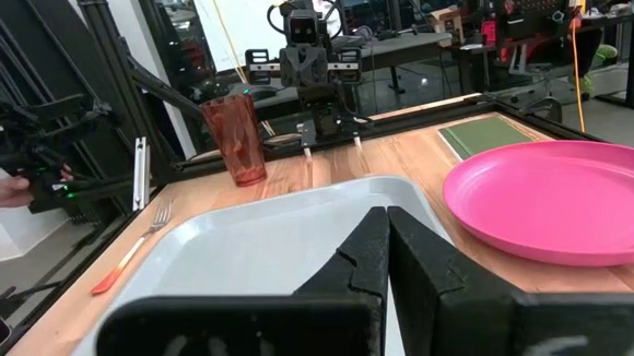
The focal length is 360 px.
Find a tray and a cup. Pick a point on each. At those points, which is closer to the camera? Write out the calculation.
Tray: at (246, 250), depth ≈ 44.4 cm
Cup: at (230, 110), depth ≈ 59.5 cm
Compare the depths: 44.4 < 59.5
Closer: tray
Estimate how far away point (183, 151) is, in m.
3.162
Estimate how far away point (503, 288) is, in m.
0.060
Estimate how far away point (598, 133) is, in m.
2.625
